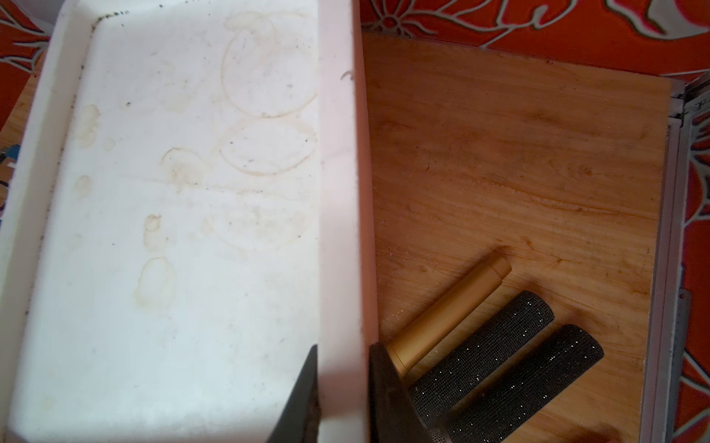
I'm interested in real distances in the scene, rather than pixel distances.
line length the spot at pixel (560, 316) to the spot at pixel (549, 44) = 362 millimeters
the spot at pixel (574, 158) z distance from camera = 342 millimeters
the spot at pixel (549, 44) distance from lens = 368 millimeters
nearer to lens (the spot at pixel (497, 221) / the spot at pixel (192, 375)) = The spot at pixel (192, 375)
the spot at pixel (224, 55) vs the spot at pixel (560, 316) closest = The spot at pixel (224, 55)
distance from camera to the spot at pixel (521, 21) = 357 millimeters
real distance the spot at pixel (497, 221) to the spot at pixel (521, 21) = 273 millimeters
